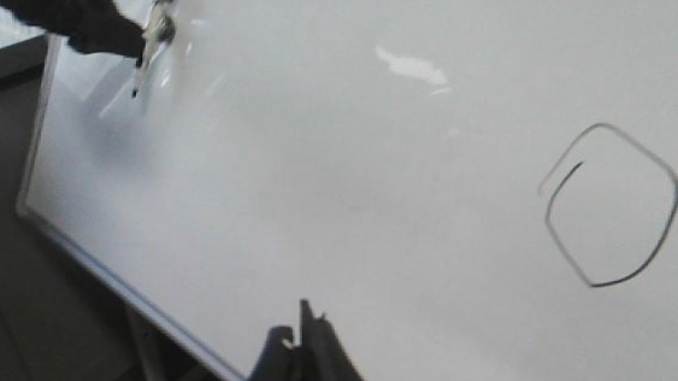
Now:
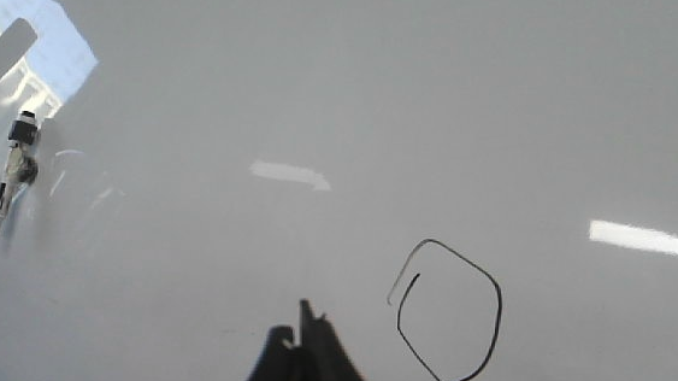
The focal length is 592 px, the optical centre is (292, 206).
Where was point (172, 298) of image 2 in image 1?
[301, 169]
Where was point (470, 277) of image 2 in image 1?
[644, 170]
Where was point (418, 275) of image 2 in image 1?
[581, 163]
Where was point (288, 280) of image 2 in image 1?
[426, 159]
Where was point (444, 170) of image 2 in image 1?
[633, 45]
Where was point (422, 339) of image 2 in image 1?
[573, 233]
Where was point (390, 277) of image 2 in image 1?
[545, 164]
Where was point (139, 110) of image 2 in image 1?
out of view
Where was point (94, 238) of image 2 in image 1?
[227, 103]
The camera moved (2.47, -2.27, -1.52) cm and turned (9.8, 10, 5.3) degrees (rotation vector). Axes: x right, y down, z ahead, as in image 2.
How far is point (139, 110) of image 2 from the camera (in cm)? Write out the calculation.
Same point in image 1: out of view, so can't triangulate
Depth by eye ≈ 57.7 cm
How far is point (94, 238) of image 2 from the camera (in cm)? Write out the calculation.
Same point in image 1: (227, 103)
Lens distortion: small
With the camera's turn undone = (227, 103) rotated by (-9.8, -10, -5.3) degrees = (116, 215)
Disparity in y = 215 - 238 = -23 px
Pixels from centre = 215 - 206 = 9 px
Depth = (focal length · move down - pixels from centre · move ahead) / disparity = (592 · (-2.27) - 9 · (-1.52)) / (-23) = (-1343.84 - (-13.68)) / (-23) = -1330.16 / (-23) = 57.8 cm
